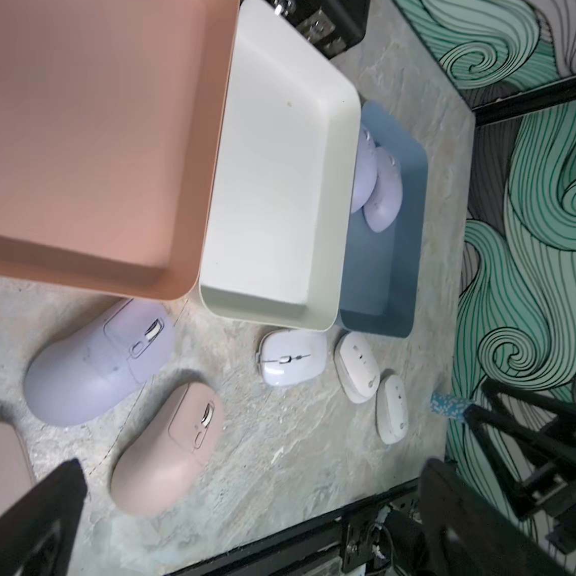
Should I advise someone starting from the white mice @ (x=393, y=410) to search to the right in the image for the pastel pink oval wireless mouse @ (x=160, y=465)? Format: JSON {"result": "no"}
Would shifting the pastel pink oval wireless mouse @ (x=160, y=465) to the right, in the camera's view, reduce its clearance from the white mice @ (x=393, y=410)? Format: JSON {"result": "yes"}
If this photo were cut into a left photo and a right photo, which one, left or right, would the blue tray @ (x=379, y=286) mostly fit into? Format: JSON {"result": "right"}
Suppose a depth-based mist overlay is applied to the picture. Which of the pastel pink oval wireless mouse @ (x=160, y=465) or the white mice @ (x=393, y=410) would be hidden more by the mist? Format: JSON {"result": "the white mice"}
